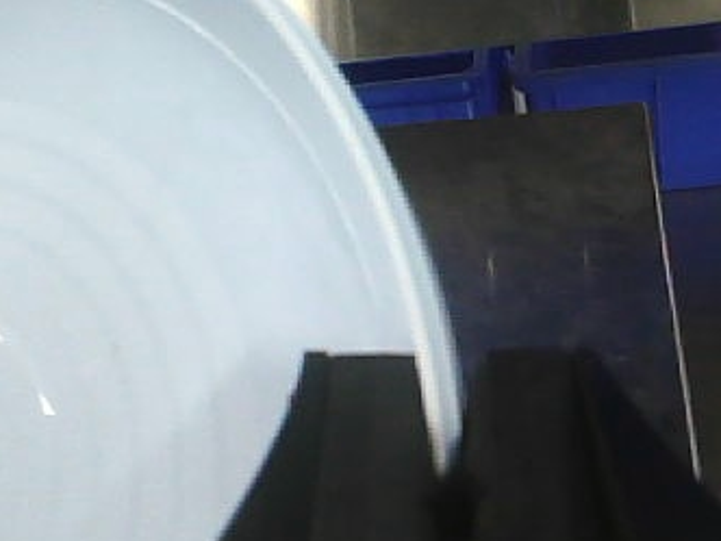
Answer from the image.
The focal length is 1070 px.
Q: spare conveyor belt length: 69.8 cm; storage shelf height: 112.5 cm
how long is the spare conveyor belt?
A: 69.8 cm
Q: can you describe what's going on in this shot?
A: a black two-fingered gripper has its jaws on either side of the rim of a round, whitish translucent piece that looks like a bowl or lid. behind it there's a dark flat panel, with some blue bins near the top.
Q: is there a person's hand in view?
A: no, no hand in view
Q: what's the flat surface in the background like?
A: a dark, smooth panel
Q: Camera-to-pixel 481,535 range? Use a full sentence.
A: Seen from the camera, pixel 481,535 lies at a depth of 9.1 cm.
